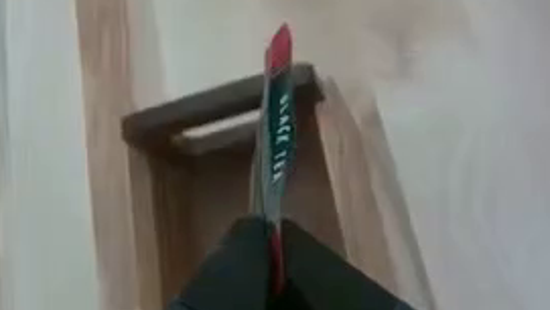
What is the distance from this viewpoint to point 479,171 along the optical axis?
9.86 inches

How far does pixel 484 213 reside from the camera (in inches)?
9.66

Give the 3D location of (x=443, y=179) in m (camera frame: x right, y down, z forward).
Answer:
(0.061, 0.009, 0.253)

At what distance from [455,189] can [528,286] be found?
0.04 metres

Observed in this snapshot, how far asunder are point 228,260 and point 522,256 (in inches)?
6.93

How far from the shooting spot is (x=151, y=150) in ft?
0.78

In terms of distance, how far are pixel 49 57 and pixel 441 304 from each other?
0.22 meters

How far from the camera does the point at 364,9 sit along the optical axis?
0.28 m

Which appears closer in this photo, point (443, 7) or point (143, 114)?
point (143, 114)

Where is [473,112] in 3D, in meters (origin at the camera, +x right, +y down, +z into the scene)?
(0.074, -0.016, 0.258)

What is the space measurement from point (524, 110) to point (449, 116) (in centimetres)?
2.6

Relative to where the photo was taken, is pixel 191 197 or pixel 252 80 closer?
pixel 252 80

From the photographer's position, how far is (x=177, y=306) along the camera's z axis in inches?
2.88

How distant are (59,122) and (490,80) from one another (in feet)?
0.63

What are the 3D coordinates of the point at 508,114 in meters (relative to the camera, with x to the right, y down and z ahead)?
(0.085, -0.015, 0.254)

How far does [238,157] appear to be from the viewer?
25.8 cm

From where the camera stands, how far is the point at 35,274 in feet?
0.95

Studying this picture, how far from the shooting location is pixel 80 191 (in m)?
0.30

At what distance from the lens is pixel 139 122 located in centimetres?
22.2

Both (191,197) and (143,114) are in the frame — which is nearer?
(143,114)

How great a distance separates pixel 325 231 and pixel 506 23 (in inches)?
4.25
